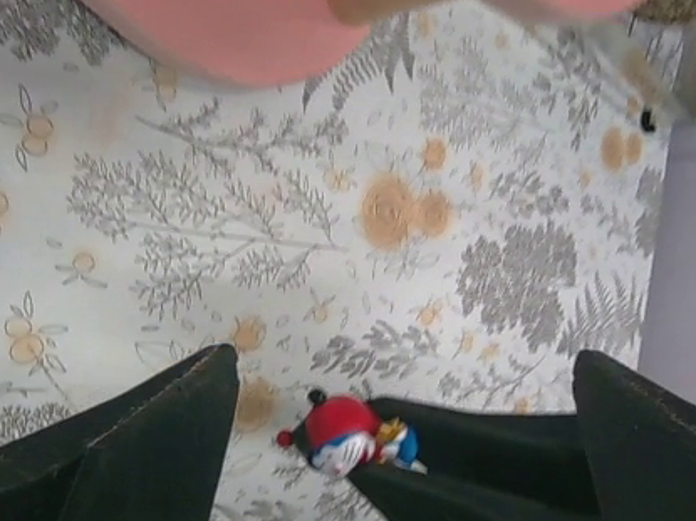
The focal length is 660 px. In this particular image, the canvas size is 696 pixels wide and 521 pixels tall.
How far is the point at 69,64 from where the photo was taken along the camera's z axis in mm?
286

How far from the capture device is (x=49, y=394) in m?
0.29

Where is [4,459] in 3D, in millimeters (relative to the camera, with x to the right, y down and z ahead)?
(-44, 26, 88)

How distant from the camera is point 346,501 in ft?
1.31

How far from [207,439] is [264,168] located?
0.23 m

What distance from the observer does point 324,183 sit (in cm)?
37.4

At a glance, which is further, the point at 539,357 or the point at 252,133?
the point at 539,357

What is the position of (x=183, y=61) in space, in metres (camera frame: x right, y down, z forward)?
(-0.069, -0.084, 0.288)

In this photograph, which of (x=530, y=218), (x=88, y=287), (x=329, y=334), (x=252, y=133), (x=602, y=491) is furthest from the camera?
(x=530, y=218)

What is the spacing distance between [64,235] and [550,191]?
14.38 inches

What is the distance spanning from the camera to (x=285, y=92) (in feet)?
1.16

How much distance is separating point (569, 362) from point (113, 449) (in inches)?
20.27

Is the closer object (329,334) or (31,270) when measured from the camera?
(31,270)

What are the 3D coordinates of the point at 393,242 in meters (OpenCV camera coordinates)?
(0.029, -0.011, 0.410)

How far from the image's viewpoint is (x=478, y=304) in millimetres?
467

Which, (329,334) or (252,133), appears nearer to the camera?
(252,133)

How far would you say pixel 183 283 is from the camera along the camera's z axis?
0.32 metres

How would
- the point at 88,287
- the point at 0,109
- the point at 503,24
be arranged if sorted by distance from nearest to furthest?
the point at 0,109
the point at 88,287
the point at 503,24

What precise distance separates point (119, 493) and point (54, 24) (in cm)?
24.3

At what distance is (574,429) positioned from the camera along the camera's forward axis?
0.829 ft

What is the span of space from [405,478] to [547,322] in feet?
1.08

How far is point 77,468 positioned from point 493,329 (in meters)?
0.42

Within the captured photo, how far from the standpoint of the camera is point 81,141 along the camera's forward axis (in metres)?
0.29
